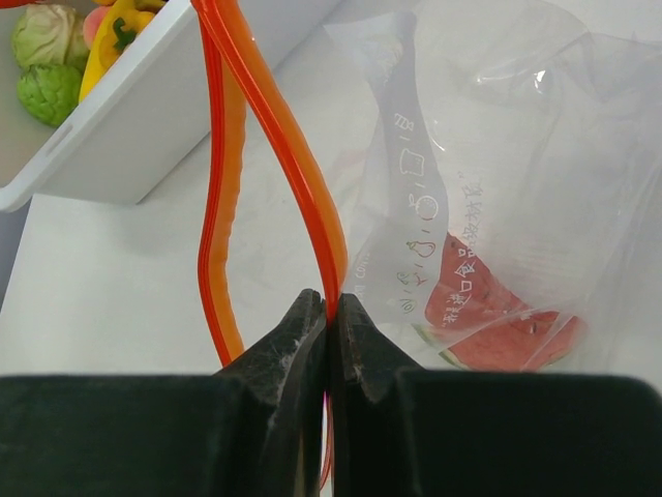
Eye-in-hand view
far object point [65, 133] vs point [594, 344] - Point [65, 133]
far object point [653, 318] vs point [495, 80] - Point [495, 80]
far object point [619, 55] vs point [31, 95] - Point [31, 95]
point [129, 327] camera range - 50.4cm
